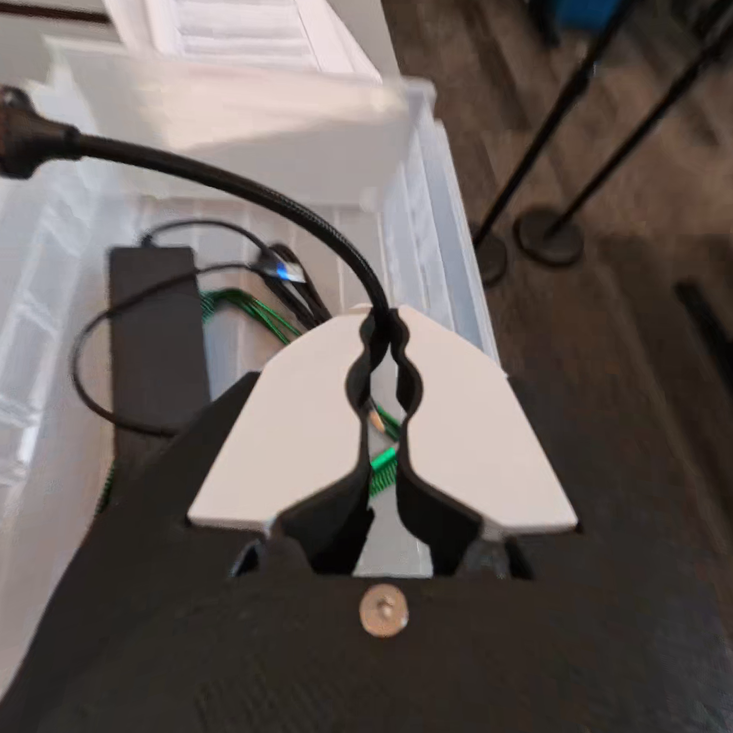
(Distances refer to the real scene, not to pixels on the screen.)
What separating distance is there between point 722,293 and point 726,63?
5.322 ft

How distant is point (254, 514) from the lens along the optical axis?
0.226ft

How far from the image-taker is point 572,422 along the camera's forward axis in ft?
3.544

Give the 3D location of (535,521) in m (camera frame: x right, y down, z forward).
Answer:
(0.028, 0.025, 0.067)

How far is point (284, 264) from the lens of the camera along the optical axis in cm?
26.2

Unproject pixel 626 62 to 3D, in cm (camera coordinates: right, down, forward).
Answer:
(126.4, -147.8, 175.4)

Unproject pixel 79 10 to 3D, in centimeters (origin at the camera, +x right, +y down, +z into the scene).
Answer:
(-26.1, -32.7, 35.3)

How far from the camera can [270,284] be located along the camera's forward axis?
0.908 ft

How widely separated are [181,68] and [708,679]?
0.993ft

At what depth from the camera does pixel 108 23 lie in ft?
1.160

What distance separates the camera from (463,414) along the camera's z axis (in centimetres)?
8.6

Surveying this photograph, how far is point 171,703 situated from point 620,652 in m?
0.051

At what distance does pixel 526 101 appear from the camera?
5.022ft

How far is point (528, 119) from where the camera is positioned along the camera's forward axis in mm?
1496

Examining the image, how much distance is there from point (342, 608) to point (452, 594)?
0.046 feet

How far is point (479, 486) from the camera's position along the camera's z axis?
0.072 meters

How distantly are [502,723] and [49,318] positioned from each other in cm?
23.4

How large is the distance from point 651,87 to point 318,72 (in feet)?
7.615
